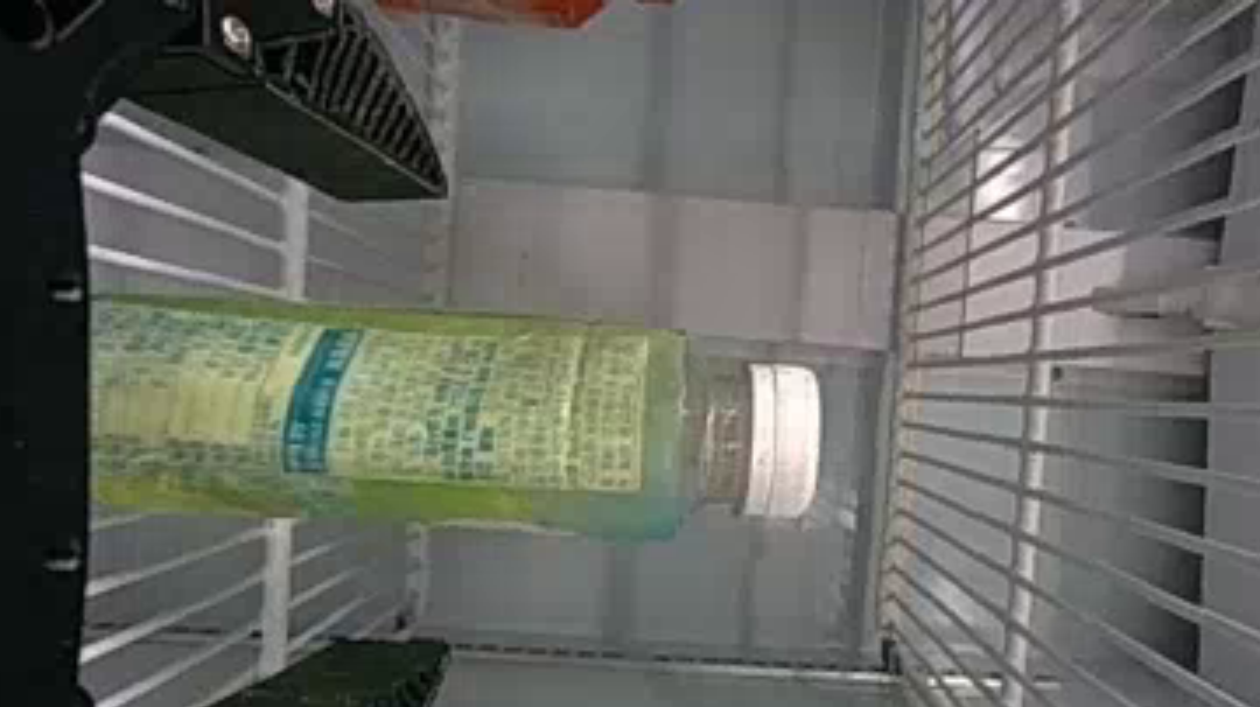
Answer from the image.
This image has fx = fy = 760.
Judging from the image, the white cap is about 3.7 centimeters long.
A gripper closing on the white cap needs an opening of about 1.6 centimeters.
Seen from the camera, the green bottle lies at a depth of 16.8 centimeters.
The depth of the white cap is 19.0 centimeters.
